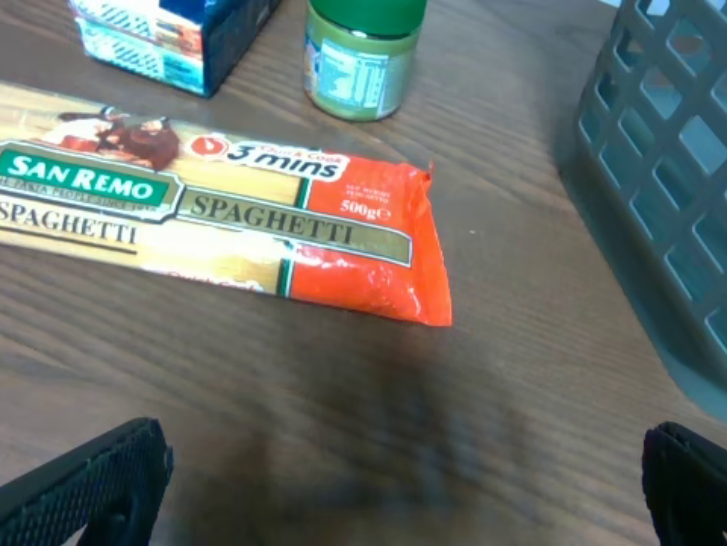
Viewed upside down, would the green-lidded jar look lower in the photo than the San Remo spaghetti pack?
yes
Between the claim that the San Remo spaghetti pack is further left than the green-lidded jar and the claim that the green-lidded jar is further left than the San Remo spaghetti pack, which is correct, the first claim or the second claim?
the first claim
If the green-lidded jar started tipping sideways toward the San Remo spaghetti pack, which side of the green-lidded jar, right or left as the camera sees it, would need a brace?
left
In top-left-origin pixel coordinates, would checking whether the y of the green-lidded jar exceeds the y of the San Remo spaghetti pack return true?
no
